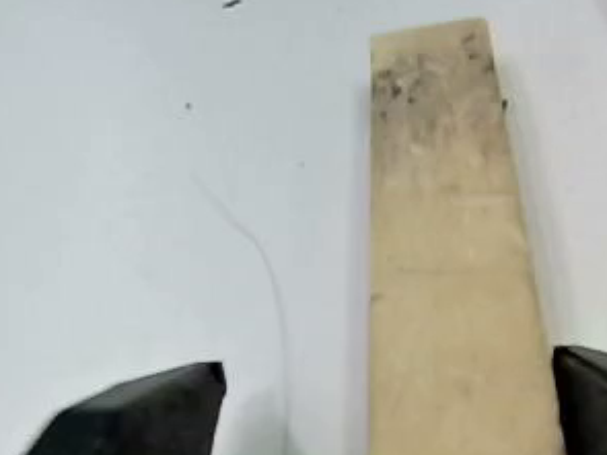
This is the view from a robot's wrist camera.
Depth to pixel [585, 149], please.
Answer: 138 mm
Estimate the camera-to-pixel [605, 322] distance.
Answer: 110 mm
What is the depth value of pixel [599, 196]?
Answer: 129 mm
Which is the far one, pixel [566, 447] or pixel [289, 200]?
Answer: Pixel [289, 200]
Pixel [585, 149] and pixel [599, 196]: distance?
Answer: 14 mm
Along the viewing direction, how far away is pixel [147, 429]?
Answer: 73 mm
